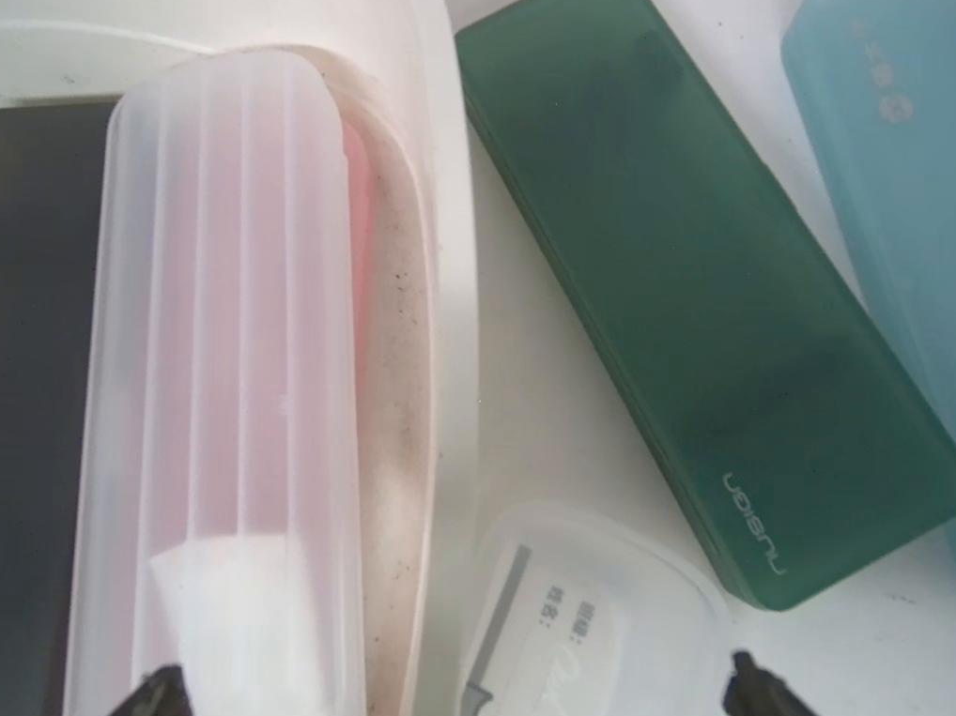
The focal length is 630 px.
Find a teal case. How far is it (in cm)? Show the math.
Position in the image: (809, 458)
Endpoints: (590, 338), (801, 222)
Span in the image = sqrt((801 - 590)^2 + (338 - 222)^2) = 241 px
Actual span: about 7.3 cm
Depth = focal length * actual span / span in the image = 630 * 7.3 / 241 = 19.1 cm
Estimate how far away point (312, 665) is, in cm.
15.7
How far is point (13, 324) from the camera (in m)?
0.21
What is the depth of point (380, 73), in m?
0.20
